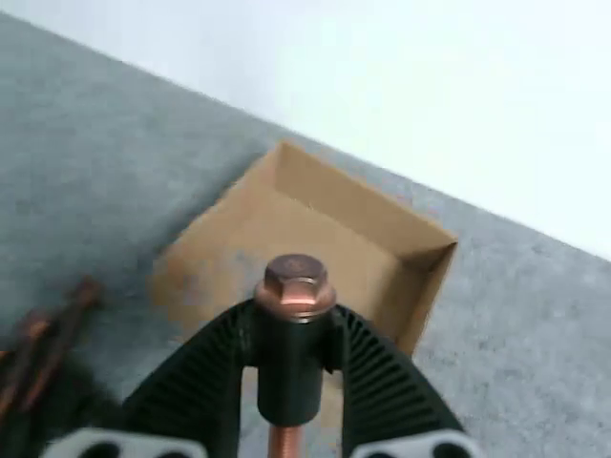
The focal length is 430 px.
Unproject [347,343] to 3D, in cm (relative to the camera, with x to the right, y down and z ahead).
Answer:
(0.8, 2.9, 10.8)

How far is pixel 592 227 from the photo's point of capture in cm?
37.0

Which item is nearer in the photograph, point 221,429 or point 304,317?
point 221,429

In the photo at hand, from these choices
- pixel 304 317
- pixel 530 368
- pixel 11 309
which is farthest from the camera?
pixel 530 368

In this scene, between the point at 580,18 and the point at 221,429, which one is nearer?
the point at 221,429

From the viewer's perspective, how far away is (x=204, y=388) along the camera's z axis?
0.089 meters

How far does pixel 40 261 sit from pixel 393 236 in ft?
0.805

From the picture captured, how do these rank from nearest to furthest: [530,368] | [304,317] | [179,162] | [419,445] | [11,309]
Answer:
[419,445] < [304,317] < [11,309] < [530,368] < [179,162]

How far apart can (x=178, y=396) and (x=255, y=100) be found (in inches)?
13.89

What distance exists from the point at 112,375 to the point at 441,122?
0.296m

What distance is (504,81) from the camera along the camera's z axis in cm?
30.9

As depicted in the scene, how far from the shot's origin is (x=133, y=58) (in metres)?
0.414

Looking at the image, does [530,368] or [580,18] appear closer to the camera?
[580,18]

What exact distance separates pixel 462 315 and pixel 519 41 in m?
0.197

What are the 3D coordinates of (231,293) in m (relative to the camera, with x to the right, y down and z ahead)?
(-0.059, 0.044, 0.295)

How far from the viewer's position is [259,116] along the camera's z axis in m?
0.415

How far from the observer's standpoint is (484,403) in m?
0.291

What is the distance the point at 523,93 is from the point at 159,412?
31.8 cm

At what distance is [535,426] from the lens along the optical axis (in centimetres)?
28.8

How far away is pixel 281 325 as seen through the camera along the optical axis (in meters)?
0.110

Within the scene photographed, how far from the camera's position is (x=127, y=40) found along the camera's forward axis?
402mm

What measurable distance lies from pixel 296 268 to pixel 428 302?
195 millimetres

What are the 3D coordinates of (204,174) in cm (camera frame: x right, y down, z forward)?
(-9.3, -4.6, 35.7)
